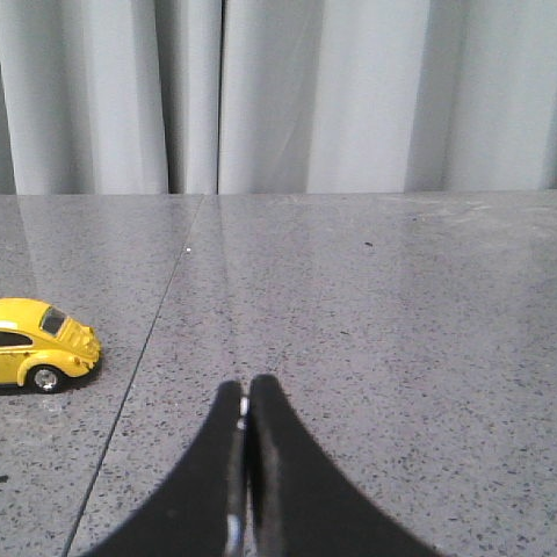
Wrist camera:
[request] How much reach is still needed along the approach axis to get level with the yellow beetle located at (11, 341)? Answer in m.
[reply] 0.167 m
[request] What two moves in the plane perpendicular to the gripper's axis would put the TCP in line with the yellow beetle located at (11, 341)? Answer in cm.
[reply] left by 12.5 cm; down by 7.1 cm
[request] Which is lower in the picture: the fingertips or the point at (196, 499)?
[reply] the point at (196, 499)
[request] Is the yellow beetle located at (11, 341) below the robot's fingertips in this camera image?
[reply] no
